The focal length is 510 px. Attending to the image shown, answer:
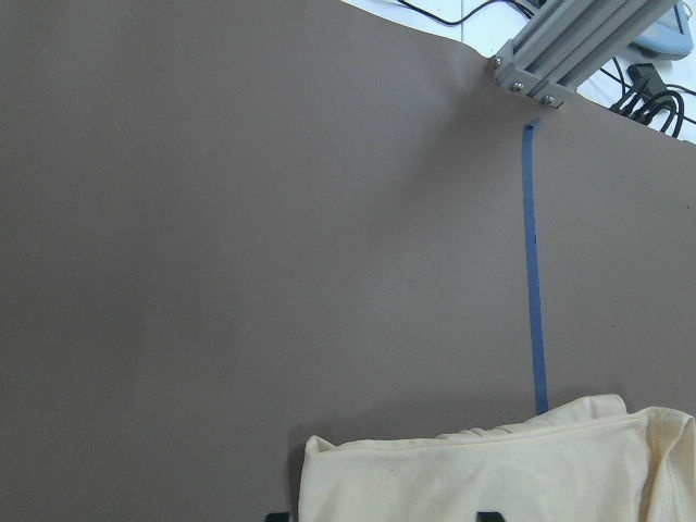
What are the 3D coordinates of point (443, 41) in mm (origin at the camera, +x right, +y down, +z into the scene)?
(78, -183, 417)

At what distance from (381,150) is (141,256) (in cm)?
17.6

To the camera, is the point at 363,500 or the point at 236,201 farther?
the point at 236,201

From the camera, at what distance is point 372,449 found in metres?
0.275

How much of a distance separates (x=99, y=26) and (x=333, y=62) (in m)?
0.154

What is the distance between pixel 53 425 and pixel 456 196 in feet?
0.924

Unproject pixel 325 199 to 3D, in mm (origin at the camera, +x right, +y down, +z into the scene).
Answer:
(-15, -42, 326)

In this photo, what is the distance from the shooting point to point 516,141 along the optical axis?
412mm

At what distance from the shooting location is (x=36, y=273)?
250 mm

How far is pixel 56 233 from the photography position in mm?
259

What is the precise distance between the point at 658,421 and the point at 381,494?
22.6cm

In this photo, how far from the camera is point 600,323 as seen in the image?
1.235ft

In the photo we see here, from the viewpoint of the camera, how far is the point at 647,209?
0.445 m

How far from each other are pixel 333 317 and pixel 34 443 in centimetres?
15.9

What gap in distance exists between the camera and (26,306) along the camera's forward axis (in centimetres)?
24.3

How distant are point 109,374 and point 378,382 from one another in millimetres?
144

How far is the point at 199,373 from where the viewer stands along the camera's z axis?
261 mm

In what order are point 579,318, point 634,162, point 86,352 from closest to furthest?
point 86,352 < point 579,318 < point 634,162

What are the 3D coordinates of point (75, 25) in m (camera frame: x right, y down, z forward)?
(-0.165, -0.144, 0.304)

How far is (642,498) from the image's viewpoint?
0.331 meters

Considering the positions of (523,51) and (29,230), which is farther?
(523,51)

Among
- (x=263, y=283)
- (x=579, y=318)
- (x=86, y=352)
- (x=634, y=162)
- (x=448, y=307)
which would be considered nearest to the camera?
(x=86, y=352)

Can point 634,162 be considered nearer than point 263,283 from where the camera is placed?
No
